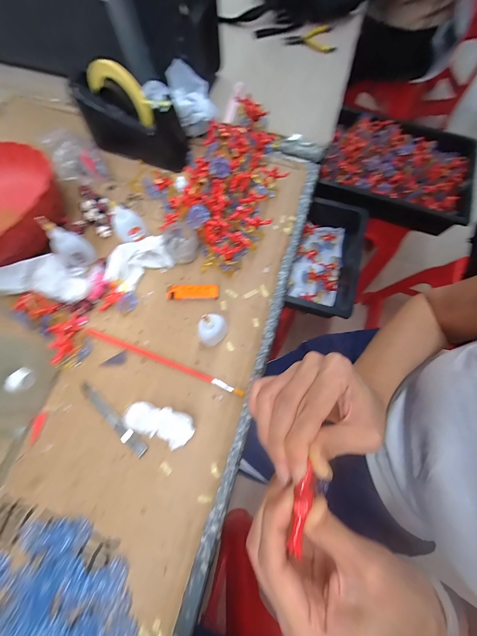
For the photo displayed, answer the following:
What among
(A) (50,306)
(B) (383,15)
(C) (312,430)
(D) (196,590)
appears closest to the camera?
(C) (312,430)

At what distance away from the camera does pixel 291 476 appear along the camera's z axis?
159 mm

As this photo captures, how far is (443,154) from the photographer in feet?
2.378

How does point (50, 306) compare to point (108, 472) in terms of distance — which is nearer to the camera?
point (108, 472)

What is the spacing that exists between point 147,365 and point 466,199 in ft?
3.163

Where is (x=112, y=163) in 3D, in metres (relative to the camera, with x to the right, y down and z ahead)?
(-0.251, -0.309, 0.493)

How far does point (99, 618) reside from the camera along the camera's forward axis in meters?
0.289

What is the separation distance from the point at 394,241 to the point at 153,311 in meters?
0.843

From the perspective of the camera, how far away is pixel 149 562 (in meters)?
0.312

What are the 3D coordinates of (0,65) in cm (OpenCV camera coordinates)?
(-57.1, -60.7, 59.3)

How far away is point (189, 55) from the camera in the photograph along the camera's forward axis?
1.455 feet

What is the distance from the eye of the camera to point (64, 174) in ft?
1.497

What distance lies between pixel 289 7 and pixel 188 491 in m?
1.121

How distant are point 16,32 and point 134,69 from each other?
26.1 cm

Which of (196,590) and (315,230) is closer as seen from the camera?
(196,590)

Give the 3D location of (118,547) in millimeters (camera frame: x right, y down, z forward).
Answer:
(-153, 292, 314)

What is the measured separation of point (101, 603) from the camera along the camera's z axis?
0.291m

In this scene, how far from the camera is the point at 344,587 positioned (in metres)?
0.144

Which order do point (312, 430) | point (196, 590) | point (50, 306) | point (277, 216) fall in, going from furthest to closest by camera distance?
point (277, 216)
point (50, 306)
point (196, 590)
point (312, 430)

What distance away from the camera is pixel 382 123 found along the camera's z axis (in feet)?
2.427

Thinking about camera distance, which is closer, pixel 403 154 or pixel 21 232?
pixel 21 232

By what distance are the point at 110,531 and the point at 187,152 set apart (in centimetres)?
60.9

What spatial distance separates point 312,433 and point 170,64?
0.632 m
